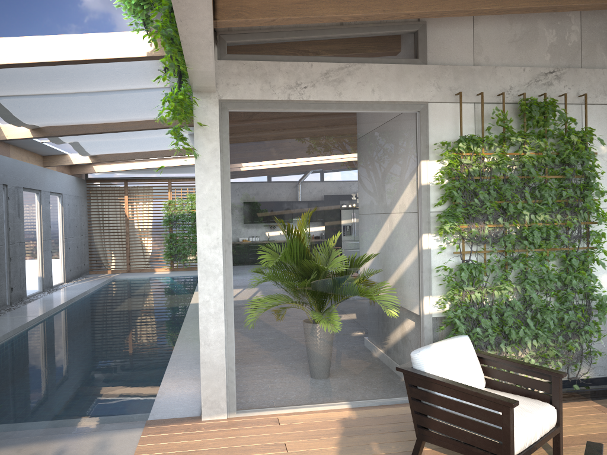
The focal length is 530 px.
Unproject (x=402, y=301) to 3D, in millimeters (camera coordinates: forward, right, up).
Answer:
(4658, 875, -659)

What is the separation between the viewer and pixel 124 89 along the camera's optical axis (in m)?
7.58

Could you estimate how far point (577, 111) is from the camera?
4873mm

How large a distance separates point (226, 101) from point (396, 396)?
9.68ft

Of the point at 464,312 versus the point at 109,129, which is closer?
the point at 464,312

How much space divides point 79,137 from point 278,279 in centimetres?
760

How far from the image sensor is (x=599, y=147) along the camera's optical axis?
4.92 m

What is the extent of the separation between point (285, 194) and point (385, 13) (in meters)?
1.63

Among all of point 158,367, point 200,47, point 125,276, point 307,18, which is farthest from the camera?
point 125,276

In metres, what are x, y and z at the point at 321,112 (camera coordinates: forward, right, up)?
(4.52, 0.16, 0.99)

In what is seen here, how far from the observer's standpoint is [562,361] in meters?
4.74

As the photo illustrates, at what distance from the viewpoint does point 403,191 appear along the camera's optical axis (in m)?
4.65

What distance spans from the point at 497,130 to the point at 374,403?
2667 mm

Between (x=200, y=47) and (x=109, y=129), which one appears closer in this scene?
(x=200, y=47)

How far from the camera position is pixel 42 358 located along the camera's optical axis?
6.81 meters

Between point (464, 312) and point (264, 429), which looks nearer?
point (264, 429)

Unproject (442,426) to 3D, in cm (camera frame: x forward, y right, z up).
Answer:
(329, 87, -125)

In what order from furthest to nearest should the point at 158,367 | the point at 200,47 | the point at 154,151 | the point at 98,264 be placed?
the point at 98,264
the point at 154,151
the point at 158,367
the point at 200,47

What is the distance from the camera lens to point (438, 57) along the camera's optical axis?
465cm

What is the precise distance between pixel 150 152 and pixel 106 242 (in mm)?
5340

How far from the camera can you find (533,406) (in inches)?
134

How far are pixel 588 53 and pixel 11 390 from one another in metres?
6.65

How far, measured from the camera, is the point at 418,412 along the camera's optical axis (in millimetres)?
3471
